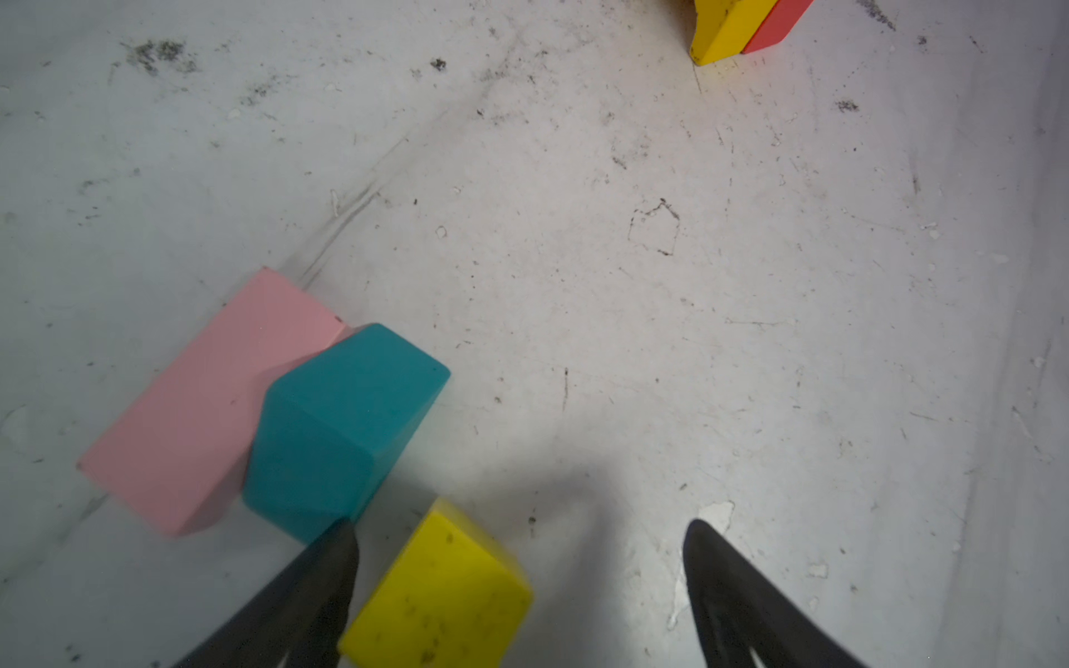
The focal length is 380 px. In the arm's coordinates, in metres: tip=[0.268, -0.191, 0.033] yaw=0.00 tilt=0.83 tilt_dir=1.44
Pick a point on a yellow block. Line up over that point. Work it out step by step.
Yellow block: pixel (443, 613)
Where the gripper would land: (513, 537)
Gap right in the image ~ -0.018 m
Gap up in the image ~ -0.009 m
Image right, in the arm's axes = (cos(yaw), sin(yaw)) = (cos(0.00), sin(0.00)) = (1.000, 0.000)
Image up, in the arm's axes = (-sin(yaw), cos(yaw)) = (0.000, 1.000)
Move = gap right * image right + gap up * image up = -0.018 * (1.000, 0.000) + (-0.009) * (0.000, 1.000) = (-0.018, -0.009) m
New position = tip + move = (0.268, -0.191) + (-0.018, -0.009) = (0.250, -0.200) m
Distance to move = sqrt((-0.018)**2 + (-0.009)**2) = 0.02012 m
Lined up to begin with (within 0.02 m)? 0.02012 >= 0.02, so no
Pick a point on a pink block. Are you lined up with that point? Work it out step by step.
Pink block: pixel (168, 457)
Where the gripper would land: (513, 537)
Gap right in the image ~ -0.085 m
Gap up in the image ~ 0.021 m
Image right, in the arm's axes = (cos(yaw), sin(yaw)) = (cos(0.00), sin(0.00)) = (1.000, 0.000)
Image up, in the arm's axes = (-sin(yaw), cos(yaw)) = (0.000, 1.000)
Move = gap right * image right + gap up * image up = -0.085 * (1.000, 0.000) + 0.021 * (0.000, 1.000) = (-0.085, 0.021) m
New position = tip + move = (0.268, -0.191) + (-0.085, 0.021) = (0.183, -0.170) m
Distance to move = sqrt((-0.085)**2 + 0.021**2) = 0.088 m
Lined up (within 0.02 m)? 0.088 >= 0.02, so no
